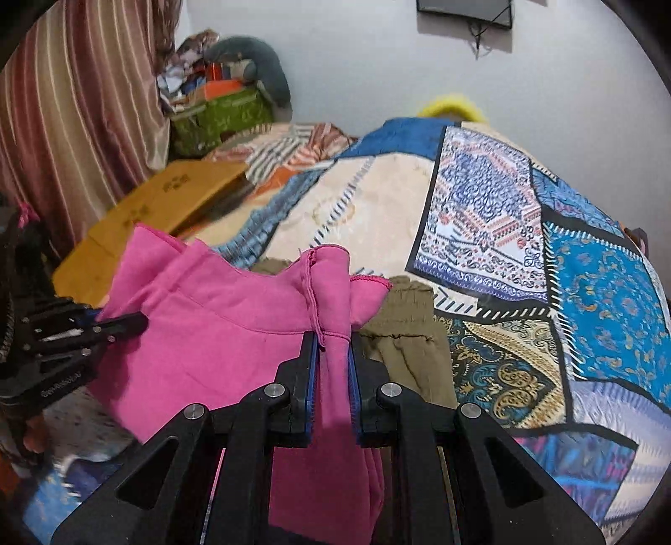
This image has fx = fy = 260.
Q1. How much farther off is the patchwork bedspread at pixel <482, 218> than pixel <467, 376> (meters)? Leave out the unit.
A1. 0.112

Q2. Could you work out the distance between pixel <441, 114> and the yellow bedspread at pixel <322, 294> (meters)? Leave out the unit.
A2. Not in frame

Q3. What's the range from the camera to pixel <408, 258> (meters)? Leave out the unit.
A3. 0.259

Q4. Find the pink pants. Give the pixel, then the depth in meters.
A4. <218, 335>, 0.158 m

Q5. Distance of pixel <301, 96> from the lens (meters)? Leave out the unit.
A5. 1.156

